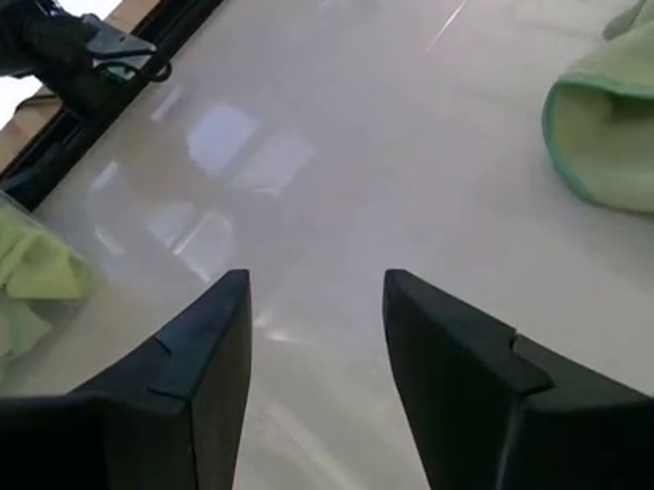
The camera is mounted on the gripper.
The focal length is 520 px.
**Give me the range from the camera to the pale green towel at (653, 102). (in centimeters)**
about 29.5 centimetres

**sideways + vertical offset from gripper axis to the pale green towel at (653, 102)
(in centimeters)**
20.4 centimetres right / 0.6 centimetres up

